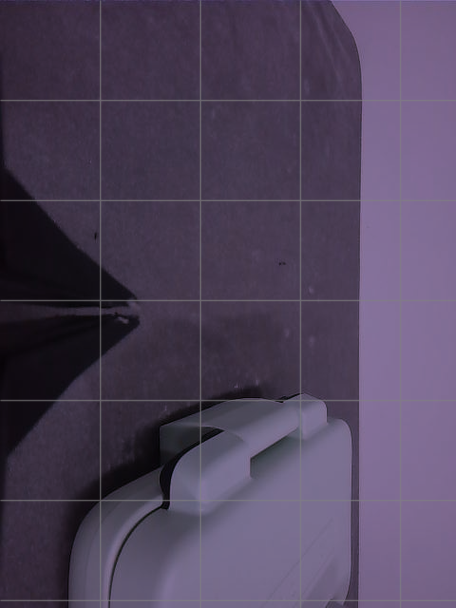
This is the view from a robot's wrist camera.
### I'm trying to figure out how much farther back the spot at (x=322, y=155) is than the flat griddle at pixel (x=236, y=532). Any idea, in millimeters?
328 mm

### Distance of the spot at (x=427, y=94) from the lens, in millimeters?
632 mm

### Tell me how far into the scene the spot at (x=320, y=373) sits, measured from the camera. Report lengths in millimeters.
559 mm

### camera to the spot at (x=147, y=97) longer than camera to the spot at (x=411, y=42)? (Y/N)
N

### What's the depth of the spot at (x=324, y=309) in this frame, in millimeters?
567 mm

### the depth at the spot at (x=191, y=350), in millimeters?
336 mm

